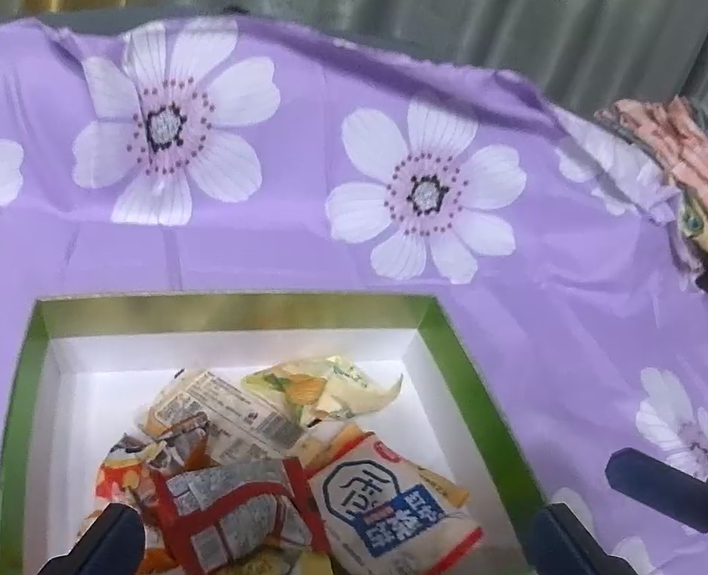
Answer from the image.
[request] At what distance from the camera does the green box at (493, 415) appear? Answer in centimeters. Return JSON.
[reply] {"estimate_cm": 25.9}
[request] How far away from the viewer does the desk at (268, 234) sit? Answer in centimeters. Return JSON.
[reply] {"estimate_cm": 47.1}
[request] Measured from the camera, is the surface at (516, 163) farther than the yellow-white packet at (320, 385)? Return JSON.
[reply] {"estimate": true}
